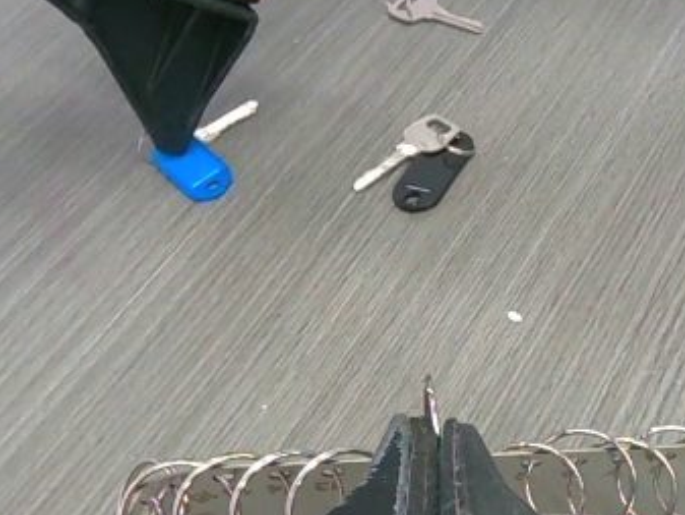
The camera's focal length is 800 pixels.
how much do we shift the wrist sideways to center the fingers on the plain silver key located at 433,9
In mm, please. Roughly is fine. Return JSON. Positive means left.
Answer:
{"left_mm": 5}
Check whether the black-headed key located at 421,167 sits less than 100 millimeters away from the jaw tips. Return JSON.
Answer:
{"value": false}
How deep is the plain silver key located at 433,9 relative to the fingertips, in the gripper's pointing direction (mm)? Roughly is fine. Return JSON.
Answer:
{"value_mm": 303}
